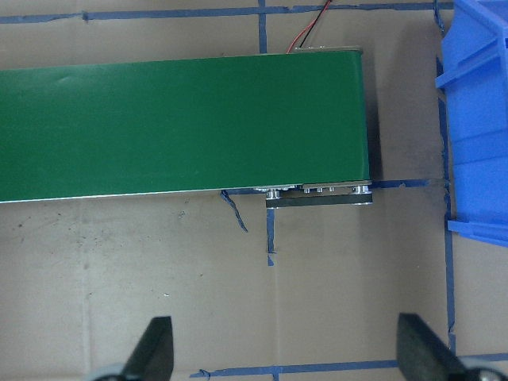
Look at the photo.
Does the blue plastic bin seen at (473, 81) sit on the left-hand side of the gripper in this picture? No.
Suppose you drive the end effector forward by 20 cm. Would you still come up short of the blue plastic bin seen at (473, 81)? Yes.
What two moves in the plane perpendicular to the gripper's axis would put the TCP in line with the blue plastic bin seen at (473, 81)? 23.8 cm right; 15.3 cm up.
